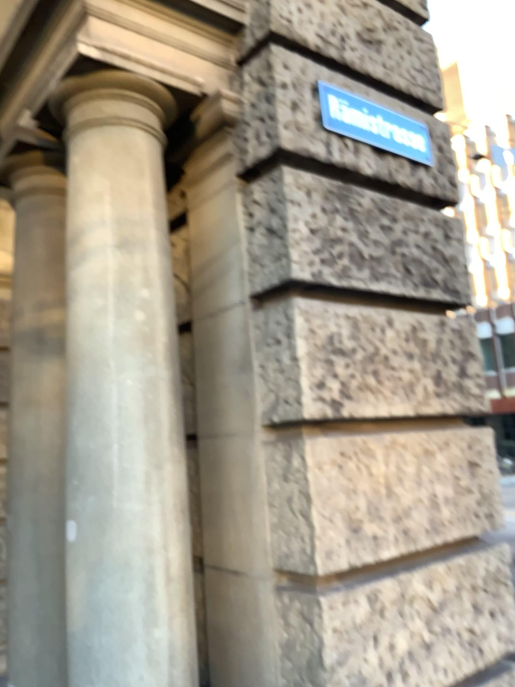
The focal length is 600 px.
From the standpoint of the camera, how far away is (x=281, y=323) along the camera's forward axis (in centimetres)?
223

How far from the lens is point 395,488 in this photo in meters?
2.30

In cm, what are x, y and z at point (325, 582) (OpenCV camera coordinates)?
(23, 82, 207)

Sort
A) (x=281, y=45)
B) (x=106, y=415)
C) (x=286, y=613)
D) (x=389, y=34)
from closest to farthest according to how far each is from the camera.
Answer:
(x=106, y=415) < (x=286, y=613) < (x=281, y=45) < (x=389, y=34)

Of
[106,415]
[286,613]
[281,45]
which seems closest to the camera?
[106,415]

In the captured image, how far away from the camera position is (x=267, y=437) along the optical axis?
7.31 feet

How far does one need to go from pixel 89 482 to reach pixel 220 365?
2.46ft

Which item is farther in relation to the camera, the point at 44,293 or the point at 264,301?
the point at 44,293

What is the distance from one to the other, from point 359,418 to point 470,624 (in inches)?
37.8

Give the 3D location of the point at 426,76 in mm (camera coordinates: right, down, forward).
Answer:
(832, -1320, 2945)

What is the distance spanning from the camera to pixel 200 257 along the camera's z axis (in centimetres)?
262

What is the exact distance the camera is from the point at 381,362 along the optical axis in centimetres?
239

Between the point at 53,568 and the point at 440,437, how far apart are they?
5.40ft

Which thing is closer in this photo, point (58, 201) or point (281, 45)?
point (281, 45)

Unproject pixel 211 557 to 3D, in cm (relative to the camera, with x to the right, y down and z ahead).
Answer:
(-18, 85, 240)

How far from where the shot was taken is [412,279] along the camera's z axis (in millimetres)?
2636

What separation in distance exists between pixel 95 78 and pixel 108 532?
5.14 ft

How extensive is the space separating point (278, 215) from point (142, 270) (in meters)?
0.57

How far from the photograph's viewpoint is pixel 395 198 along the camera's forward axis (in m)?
2.65

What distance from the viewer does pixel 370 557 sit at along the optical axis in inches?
85.8

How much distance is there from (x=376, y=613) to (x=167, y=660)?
74 centimetres

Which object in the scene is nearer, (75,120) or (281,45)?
(75,120)

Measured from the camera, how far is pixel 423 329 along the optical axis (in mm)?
2589
